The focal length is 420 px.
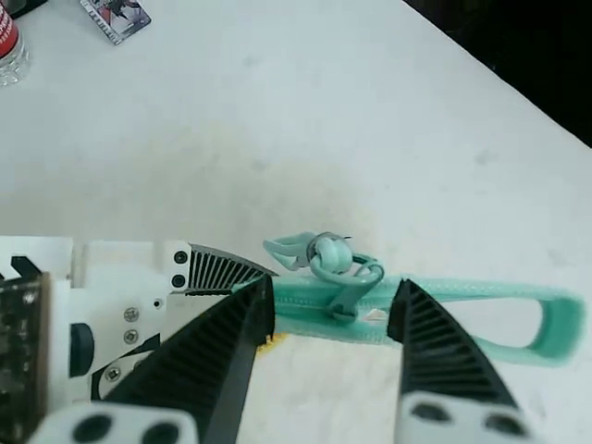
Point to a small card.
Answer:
[116,17]

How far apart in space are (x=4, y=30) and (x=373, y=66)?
33.8 cm

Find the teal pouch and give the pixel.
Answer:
(448, 289)

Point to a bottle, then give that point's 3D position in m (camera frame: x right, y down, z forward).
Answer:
(8, 46), at (-0.260, -0.154, 0.364)

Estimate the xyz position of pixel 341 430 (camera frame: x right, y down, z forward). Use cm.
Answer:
(2.7, 15.3, 30.7)

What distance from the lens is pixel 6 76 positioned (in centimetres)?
38.4

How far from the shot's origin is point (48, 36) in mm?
412

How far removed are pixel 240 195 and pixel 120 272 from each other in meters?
0.205

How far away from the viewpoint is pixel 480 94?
431 mm

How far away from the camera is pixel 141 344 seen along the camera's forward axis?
6.61 inches

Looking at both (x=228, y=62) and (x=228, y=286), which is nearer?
(x=228, y=286)

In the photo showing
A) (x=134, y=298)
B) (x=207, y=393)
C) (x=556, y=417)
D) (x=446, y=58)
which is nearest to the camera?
(x=207, y=393)

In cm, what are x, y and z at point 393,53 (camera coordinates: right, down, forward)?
(9.4, -17.9, 44.2)

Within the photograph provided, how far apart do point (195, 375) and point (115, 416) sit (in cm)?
1.9

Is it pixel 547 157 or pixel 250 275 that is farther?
pixel 547 157

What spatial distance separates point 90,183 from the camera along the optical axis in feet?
1.187

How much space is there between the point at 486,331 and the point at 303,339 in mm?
150

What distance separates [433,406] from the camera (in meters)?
0.077

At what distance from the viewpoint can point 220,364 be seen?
9.3cm

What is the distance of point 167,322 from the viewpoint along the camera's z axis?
17.9 cm
